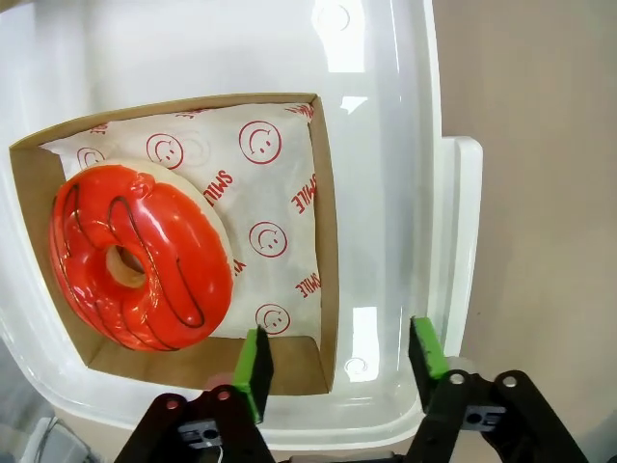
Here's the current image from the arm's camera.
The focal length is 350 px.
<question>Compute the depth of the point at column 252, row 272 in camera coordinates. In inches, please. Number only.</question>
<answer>6</answer>
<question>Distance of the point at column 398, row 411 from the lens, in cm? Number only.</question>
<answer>19</answer>
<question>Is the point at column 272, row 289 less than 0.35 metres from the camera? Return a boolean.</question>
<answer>True</answer>
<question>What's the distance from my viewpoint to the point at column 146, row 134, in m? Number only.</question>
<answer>0.13</answer>
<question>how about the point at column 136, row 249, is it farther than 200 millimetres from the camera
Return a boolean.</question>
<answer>False</answer>
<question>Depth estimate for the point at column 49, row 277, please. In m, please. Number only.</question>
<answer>0.14</answer>
